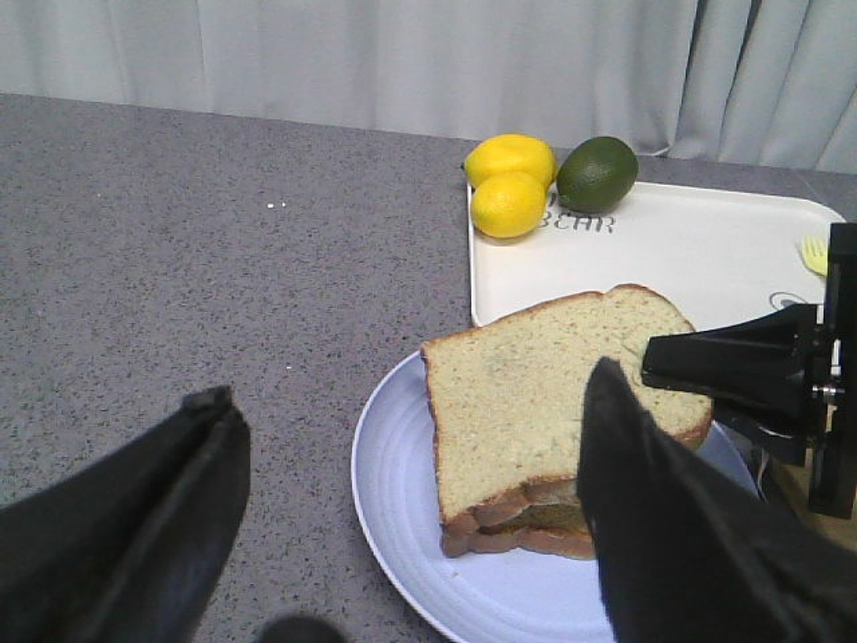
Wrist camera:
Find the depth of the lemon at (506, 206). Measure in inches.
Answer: 22.0 in
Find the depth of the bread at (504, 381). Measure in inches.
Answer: 13.9 in
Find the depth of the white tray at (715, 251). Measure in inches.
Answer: 24.0 in
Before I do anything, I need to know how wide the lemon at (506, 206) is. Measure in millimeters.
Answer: 65 mm
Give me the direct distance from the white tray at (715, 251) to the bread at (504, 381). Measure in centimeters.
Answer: 35.1 cm
